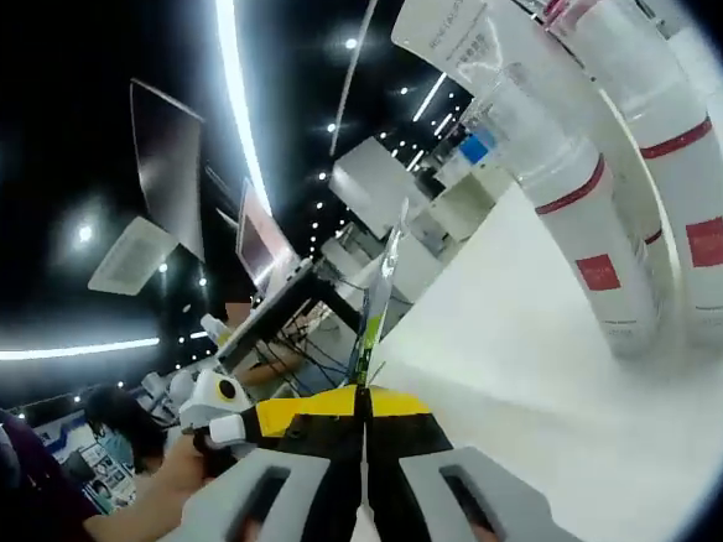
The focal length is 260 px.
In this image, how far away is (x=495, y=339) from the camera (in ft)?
0.63

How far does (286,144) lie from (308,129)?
39.9cm

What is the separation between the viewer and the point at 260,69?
1.85 meters

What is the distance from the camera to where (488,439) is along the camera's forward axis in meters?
0.12

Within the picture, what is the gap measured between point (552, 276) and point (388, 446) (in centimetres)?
20.2

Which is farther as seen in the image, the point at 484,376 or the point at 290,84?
the point at 290,84

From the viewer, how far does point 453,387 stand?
0.612 feet

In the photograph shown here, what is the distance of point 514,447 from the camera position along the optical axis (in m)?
0.10

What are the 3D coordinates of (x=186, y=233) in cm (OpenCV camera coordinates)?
(-65.2, -14.3, 81.3)

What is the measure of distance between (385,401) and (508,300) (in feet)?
0.61

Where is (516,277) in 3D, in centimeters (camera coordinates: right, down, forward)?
(16.2, 0.7, 23.9)

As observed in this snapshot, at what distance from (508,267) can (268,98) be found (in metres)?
3.00

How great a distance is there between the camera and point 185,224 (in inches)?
30.56

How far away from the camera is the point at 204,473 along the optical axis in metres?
0.16

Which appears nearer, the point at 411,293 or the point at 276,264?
the point at 276,264

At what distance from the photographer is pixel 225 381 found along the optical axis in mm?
238

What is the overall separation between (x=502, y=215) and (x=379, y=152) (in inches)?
199.59

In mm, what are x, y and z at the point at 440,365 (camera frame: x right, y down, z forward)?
(76, 91, 233)

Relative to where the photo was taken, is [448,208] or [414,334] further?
[448,208]

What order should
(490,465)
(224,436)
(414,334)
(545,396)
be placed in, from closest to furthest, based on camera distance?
(490,465) → (545,396) → (224,436) → (414,334)

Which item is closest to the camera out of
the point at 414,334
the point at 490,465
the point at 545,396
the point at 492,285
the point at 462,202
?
the point at 490,465

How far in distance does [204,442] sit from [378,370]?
24.1 centimetres

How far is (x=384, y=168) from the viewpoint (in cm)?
490.2
